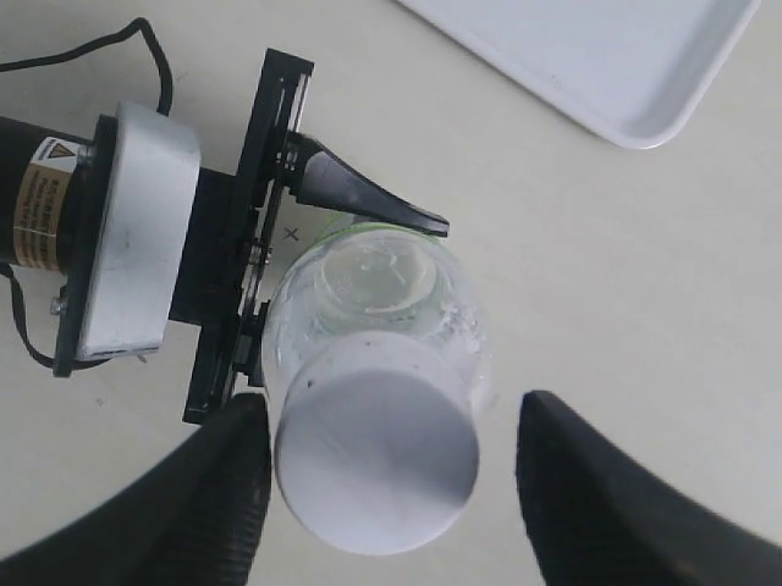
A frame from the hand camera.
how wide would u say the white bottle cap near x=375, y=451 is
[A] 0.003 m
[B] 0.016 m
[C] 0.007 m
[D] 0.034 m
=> D
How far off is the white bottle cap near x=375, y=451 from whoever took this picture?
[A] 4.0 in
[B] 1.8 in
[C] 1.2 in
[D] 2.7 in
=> A
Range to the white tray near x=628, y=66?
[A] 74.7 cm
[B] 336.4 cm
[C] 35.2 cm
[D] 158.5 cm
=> C
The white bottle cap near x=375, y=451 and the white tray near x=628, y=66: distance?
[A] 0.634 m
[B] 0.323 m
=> B
